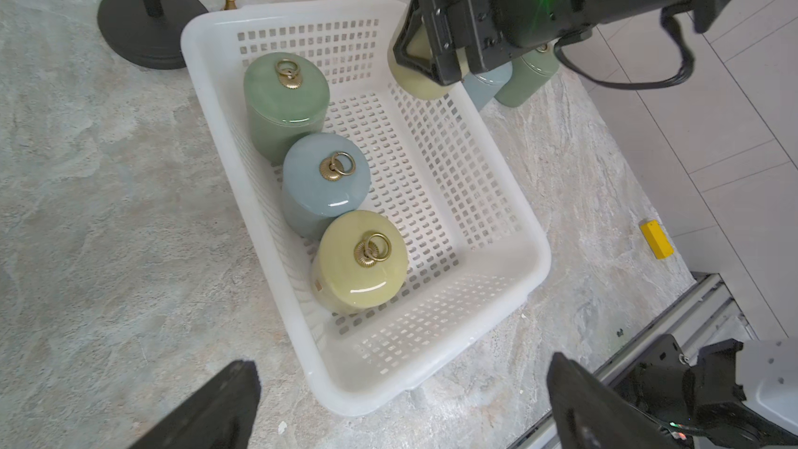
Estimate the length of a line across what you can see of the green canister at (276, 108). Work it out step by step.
True size ~ 7.6 cm
Edge pixels: (247, 112), (329, 102)
Size in the image = sqrt((329 - 247)**2 + (112 - 102)**2) = 83 px
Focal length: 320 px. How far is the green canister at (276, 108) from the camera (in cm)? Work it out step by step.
Distance from the camera = focal length * true size / size in the image = 320 * 7.6 / 83 = 29.3 cm
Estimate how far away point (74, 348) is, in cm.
25.4
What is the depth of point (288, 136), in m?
0.321
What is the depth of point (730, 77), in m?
0.511
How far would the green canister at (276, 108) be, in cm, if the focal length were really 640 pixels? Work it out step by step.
Distance from the camera = focal length * true size / size in the image = 640 * 7.6 / 83 = 58.6 cm
